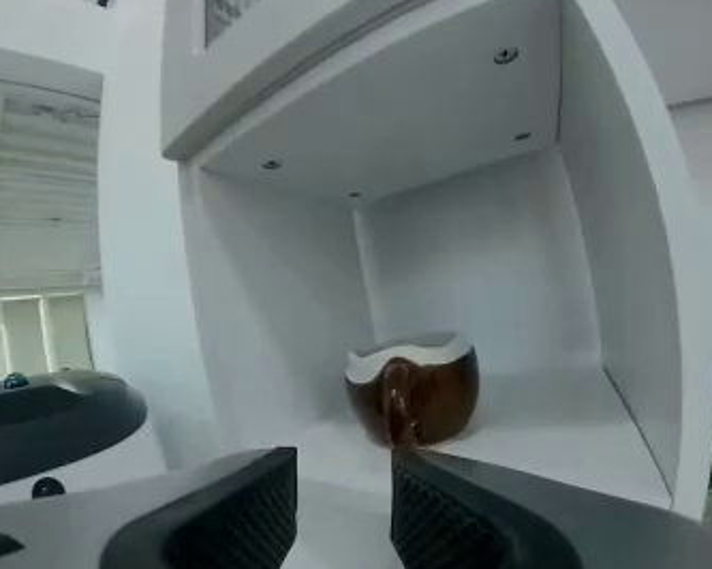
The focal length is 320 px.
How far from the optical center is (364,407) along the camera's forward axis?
216 mm

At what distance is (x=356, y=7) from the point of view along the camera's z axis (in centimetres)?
13.5

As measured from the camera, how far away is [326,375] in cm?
32.0

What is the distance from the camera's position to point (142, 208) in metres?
0.847

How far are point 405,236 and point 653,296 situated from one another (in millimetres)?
296

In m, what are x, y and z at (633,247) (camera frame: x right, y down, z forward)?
(0.142, -0.019, 0.135)

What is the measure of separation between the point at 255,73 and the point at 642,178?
0.687 feet

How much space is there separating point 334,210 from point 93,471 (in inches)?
22.01

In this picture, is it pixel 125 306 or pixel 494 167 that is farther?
pixel 125 306

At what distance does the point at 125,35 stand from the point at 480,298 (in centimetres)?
175.8

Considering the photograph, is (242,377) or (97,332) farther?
(97,332)

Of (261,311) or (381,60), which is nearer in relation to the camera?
(381,60)

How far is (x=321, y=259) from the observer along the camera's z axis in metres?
0.345

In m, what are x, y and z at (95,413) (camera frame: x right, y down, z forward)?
(-0.443, 0.219, 0.438)

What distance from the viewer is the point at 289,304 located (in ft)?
0.966

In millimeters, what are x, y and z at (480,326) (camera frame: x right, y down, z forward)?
(142, 48, 354)

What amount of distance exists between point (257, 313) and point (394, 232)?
21.3cm

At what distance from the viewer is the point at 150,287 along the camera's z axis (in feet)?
2.712

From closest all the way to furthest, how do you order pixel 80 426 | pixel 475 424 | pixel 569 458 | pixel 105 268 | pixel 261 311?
pixel 569 458, pixel 475 424, pixel 261 311, pixel 80 426, pixel 105 268

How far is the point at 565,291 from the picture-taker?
0.302 meters

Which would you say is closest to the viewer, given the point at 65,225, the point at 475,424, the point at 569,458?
the point at 569,458

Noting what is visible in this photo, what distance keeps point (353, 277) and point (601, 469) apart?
1.027 feet

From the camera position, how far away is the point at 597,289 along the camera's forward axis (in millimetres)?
259
